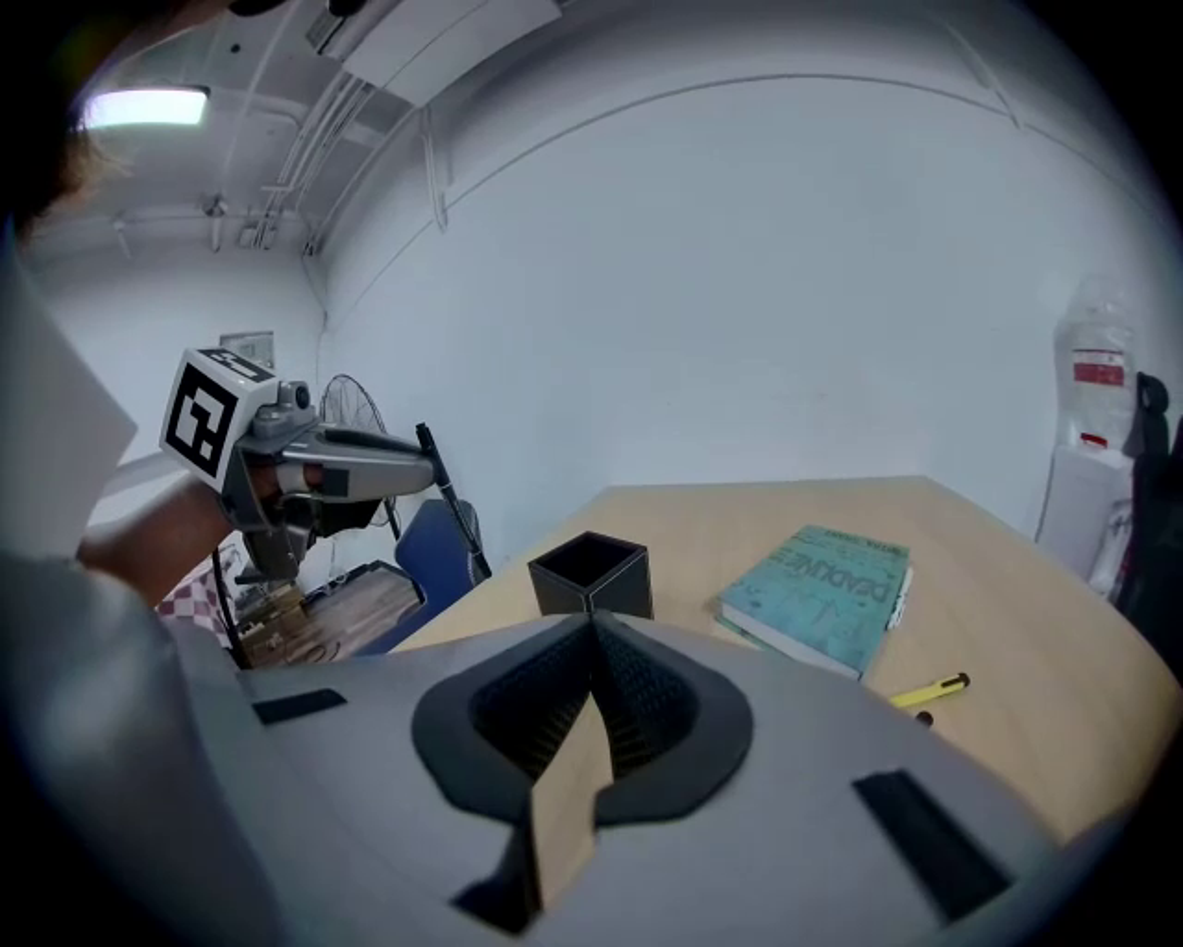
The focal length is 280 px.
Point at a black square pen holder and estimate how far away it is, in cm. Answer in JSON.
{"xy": [588, 574], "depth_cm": 32.1}
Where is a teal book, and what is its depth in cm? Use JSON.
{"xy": [819, 600], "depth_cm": 23.4}
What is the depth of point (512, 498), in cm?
115.2
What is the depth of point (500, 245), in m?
0.874
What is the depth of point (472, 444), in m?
1.175
